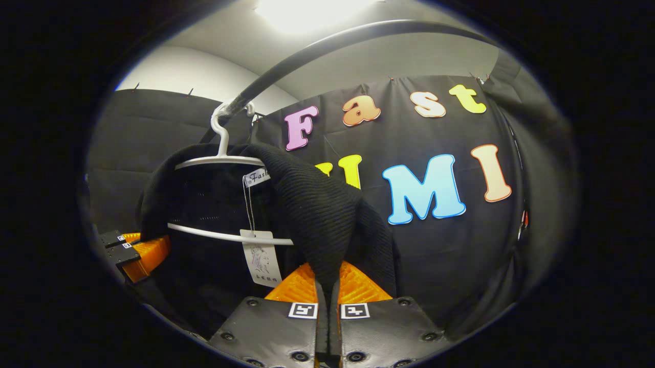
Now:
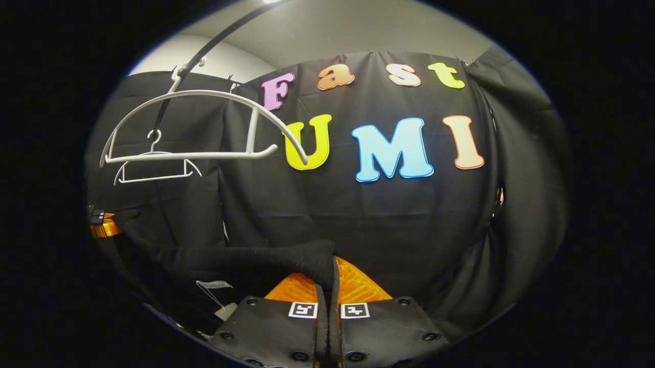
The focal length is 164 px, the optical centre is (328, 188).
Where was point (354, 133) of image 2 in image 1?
[385, 174]
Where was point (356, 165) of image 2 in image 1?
[388, 208]
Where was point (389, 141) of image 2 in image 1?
[421, 181]
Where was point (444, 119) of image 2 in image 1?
[472, 152]
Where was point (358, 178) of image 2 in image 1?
[391, 221]
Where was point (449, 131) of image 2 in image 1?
[477, 164]
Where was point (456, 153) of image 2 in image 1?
[485, 186]
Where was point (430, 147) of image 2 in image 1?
[461, 184]
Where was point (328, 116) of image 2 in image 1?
[358, 157]
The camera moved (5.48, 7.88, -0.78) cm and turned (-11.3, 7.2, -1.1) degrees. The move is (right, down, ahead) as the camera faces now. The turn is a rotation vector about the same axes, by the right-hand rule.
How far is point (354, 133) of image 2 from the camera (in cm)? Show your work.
In image 1: (385, 174)
Lens distortion: too large to triangulate
Depth ≈ 70.6 cm
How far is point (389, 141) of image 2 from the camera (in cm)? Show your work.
In image 1: (421, 181)
Lens distortion: too large to triangulate
Depth ≈ 65.5 cm
